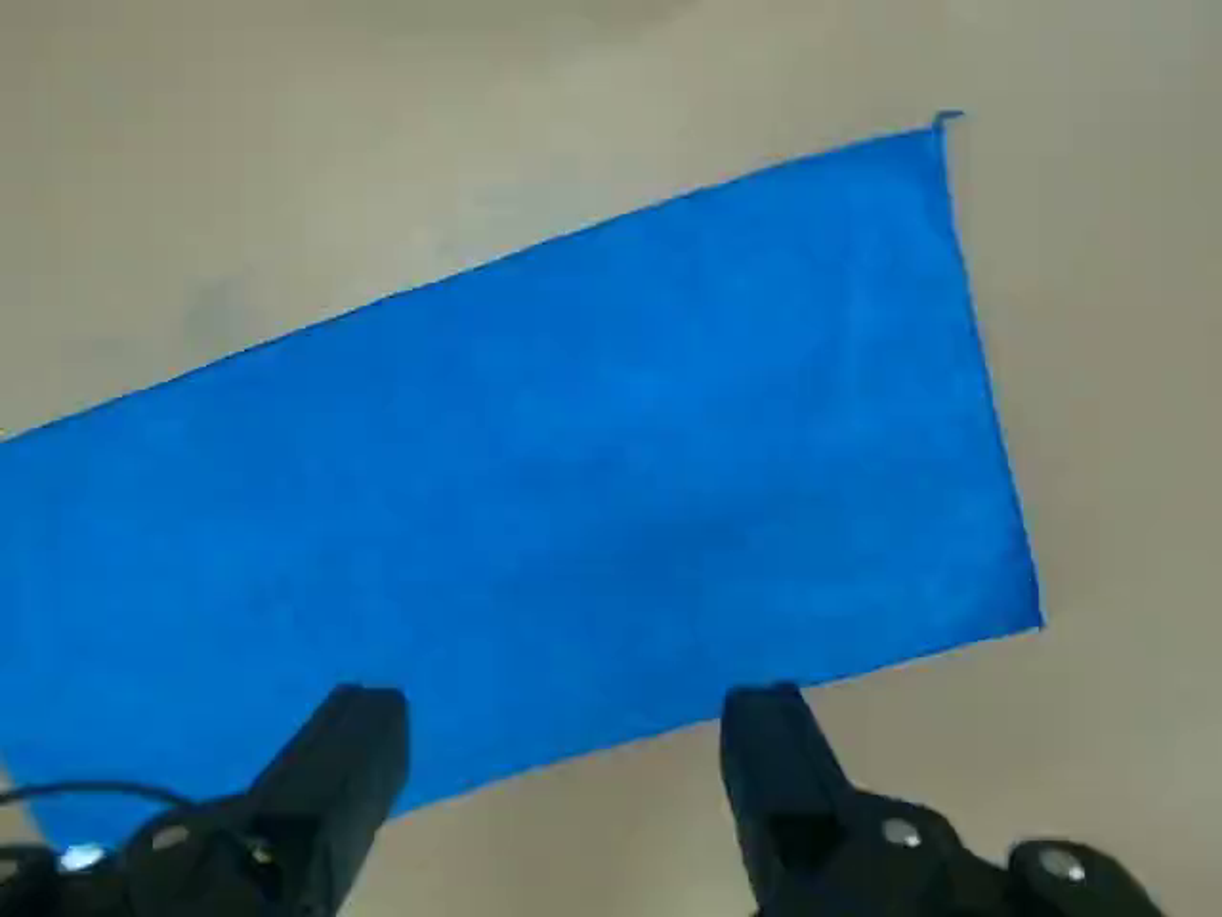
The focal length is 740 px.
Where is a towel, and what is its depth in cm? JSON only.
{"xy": [537, 461], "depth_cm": 48.6}
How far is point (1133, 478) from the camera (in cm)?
49.2
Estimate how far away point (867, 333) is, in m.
0.472
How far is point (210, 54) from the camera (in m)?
0.438
